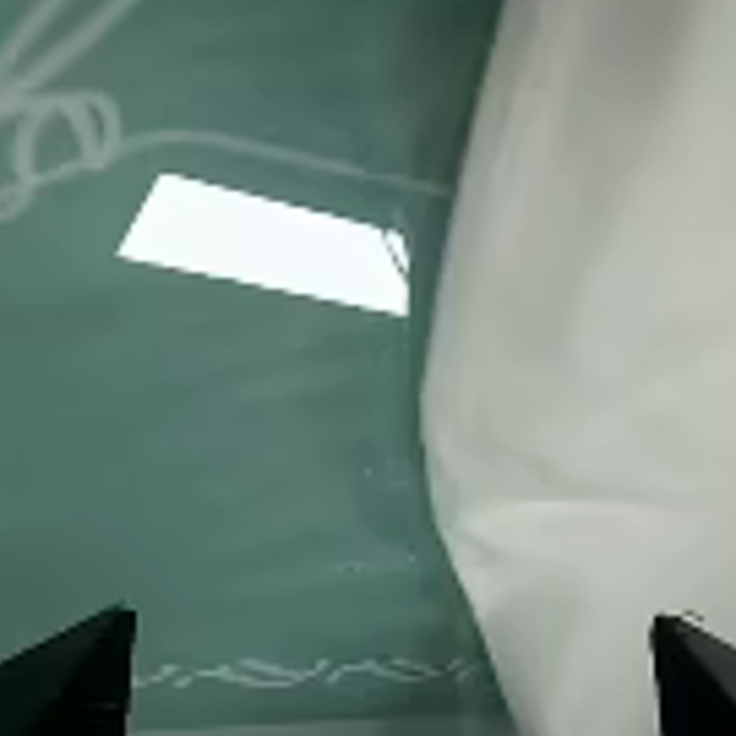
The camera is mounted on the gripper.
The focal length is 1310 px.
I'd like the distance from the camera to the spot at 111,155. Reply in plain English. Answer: The spot at 111,155 has a depth from the camera of 16.6 cm.
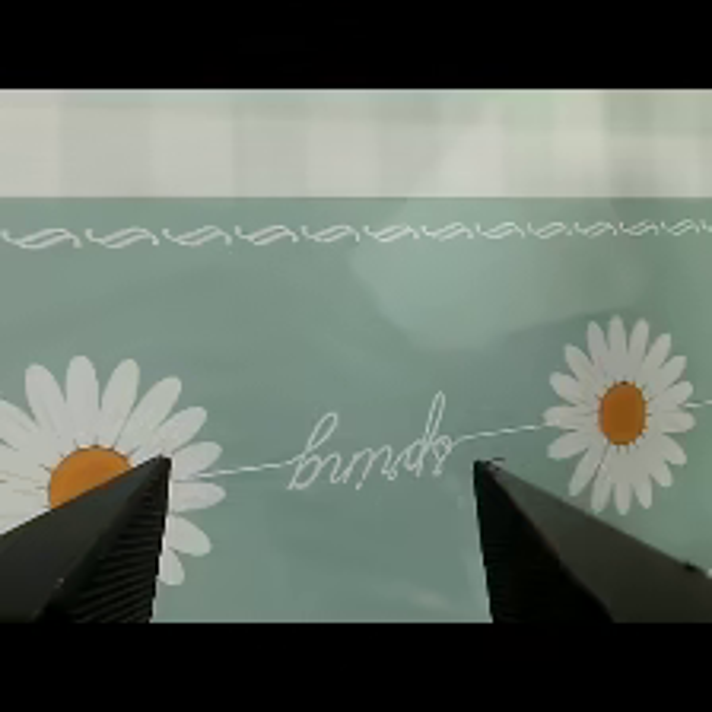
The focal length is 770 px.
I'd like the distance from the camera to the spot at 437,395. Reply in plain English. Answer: The spot at 437,395 has a depth from the camera of 41.4 cm.
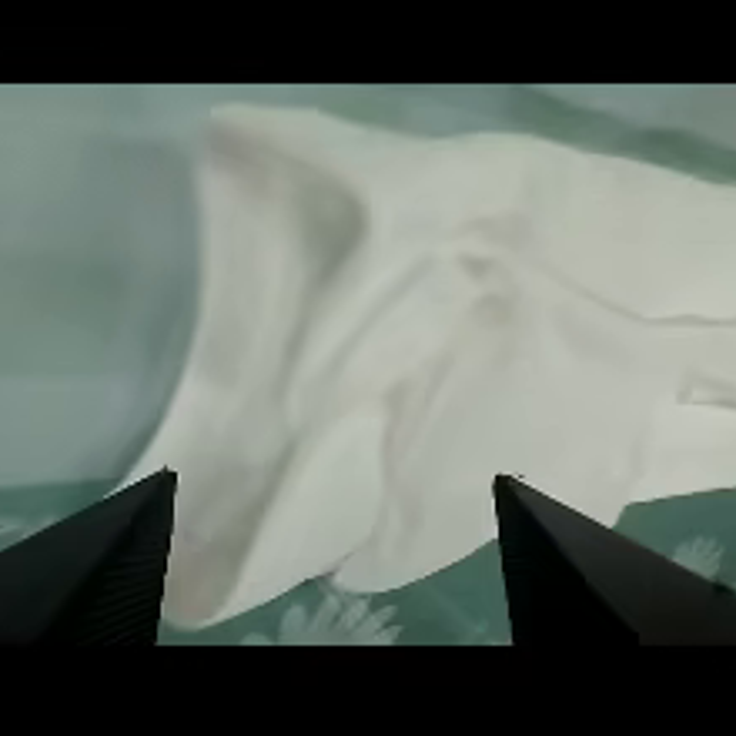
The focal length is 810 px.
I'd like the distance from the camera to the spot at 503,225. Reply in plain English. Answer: The spot at 503,225 has a depth from the camera of 30.0 cm.
